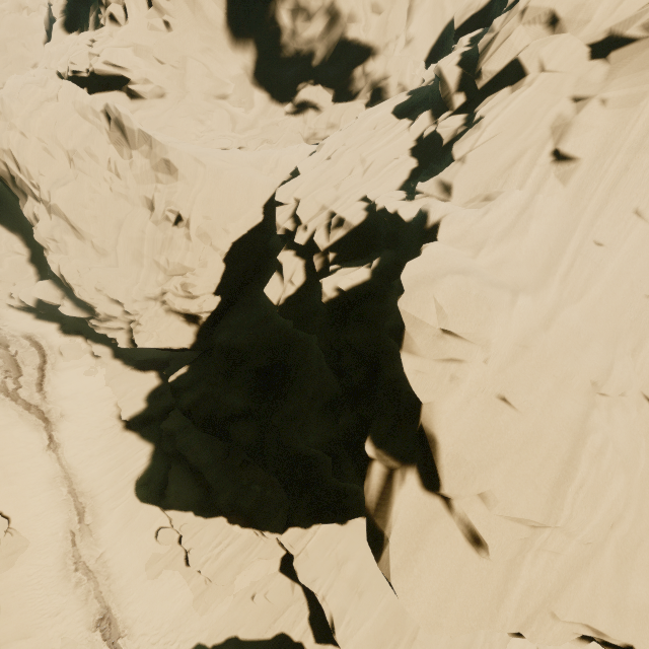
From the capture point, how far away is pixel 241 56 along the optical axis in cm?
2372

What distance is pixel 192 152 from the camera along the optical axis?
18.2 m

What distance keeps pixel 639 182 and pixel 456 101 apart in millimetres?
8822

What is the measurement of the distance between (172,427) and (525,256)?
23.4 meters

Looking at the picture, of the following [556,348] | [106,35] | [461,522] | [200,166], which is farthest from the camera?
[106,35]

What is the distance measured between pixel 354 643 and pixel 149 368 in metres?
23.0

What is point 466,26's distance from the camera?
2669cm

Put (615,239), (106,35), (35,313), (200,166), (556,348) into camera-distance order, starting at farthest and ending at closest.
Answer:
(35,313) > (106,35) > (200,166) > (615,239) > (556,348)

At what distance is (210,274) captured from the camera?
1977 centimetres

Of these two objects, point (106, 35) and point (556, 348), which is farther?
point (106, 35)

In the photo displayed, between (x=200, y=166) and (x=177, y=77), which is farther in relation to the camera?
(x=177, y=77)

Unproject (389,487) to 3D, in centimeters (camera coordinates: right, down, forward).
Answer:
(122, 304, 607)

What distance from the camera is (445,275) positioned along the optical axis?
17.6 feet

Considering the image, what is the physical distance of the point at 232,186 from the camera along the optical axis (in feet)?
62.5

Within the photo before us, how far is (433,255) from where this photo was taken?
226 inches

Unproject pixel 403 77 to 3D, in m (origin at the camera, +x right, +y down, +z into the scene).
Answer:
(6.39, -20.08, 26.39)

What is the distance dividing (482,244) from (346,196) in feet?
24.2

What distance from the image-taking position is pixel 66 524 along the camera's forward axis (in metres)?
18.8

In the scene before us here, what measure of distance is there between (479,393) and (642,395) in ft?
20.2

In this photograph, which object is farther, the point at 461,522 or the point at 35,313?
the point at 35,313

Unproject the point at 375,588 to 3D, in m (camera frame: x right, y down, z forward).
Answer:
(2.79, 14.41, 17.70)

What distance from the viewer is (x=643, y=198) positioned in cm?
870

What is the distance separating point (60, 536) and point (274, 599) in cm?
1258
